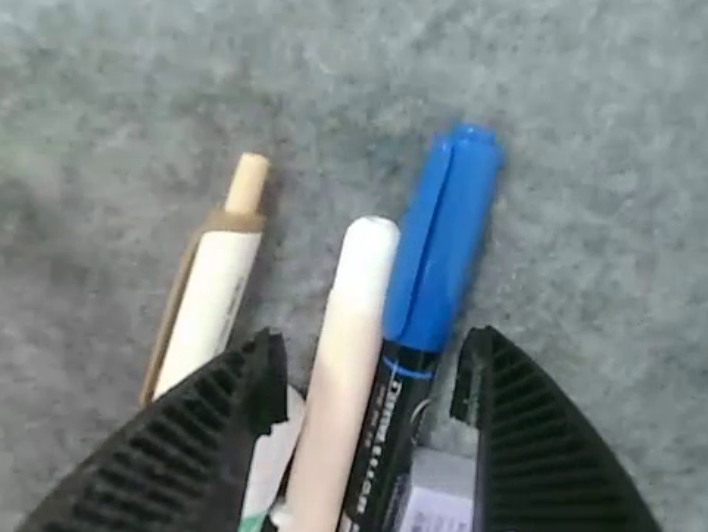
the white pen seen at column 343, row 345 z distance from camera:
12.6cm
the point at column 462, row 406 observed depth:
12.1cm
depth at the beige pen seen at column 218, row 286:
12.3cm
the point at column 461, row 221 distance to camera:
11.8cm
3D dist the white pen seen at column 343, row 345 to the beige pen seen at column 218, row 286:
2.6cm
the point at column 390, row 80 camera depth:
12.1cm
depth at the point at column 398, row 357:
12.4cm
